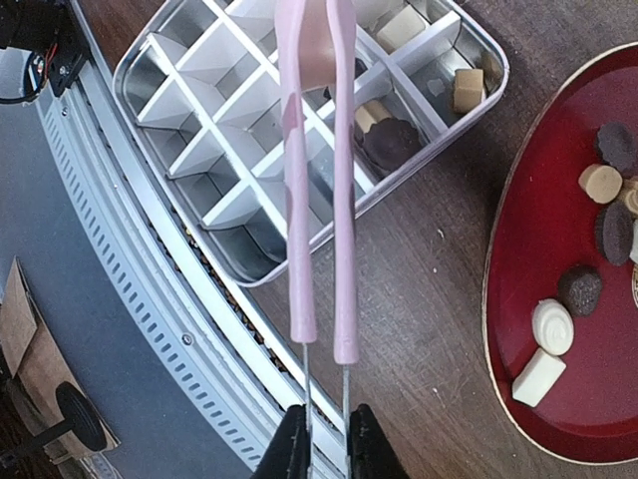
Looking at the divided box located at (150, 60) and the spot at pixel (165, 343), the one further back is the spot at pixel (165, 343).
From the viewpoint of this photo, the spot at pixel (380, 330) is 22 cm away.
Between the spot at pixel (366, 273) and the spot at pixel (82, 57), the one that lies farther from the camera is the spot at pixel (82, 57).
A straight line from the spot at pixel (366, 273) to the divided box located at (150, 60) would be 21 cm long.
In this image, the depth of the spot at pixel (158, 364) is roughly 28 cm.
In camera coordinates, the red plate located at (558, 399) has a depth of 18 cm.
